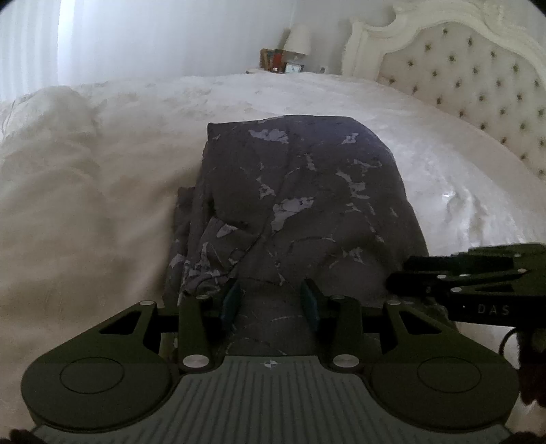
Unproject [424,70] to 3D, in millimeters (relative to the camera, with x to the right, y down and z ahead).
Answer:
(879, -912, 1020)

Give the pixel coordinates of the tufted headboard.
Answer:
(471,79)

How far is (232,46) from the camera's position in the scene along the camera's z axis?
125.8 cm

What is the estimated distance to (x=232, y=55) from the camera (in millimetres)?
1302

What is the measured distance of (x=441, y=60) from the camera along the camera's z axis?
914 millimetres

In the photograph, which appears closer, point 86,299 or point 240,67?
point 86,299

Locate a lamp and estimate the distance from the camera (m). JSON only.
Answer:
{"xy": [298, 39], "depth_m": 1.343}

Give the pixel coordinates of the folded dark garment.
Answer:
[300,205]

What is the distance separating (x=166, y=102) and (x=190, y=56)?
1.059 metres

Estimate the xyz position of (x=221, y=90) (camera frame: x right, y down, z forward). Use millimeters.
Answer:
(-114, -331, 522)

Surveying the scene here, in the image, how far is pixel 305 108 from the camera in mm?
543

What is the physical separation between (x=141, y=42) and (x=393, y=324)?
142.3 centimetres

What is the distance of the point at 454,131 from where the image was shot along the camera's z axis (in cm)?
82.5

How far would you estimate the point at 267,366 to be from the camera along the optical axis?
0.200ft

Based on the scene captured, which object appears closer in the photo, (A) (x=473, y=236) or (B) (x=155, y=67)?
(A) (x=473, y=236)

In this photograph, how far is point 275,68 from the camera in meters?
1.409

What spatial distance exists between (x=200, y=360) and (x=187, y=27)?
1512 mm

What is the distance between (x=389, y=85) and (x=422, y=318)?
159.4 cm

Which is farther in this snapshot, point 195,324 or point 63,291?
point 63,291

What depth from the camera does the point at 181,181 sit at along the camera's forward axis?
0.240 metres

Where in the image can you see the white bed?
(102,205)
